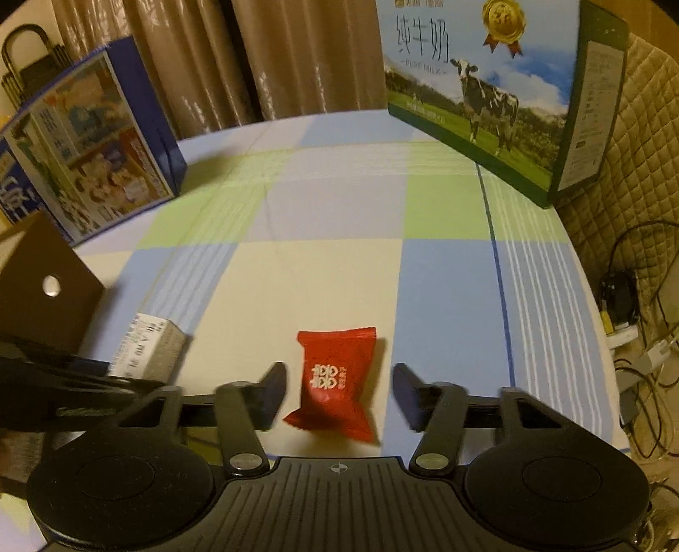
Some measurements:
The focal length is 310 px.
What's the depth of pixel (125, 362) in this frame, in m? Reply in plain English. The estimated depth of pixel (125, 362) from the camera is 0.185 metres.
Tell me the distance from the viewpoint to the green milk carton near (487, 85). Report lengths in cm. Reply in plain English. The depth of the green milk carton near (487, 85) is 22.5 centimetres.
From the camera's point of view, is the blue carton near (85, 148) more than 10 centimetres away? yes
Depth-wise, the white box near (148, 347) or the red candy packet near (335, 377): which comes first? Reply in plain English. Between the red candy packet near (335, 377) and the white box near (148, 347), the nearer to the camera turns out to be the red candy packet.
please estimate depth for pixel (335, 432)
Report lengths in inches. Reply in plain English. The camera sees pixel (335, 432) at a depth of 6.7 inches.
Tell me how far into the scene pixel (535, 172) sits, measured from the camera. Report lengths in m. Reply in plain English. The distance from the camera to pixel (535, 172) is 0.233 metres.
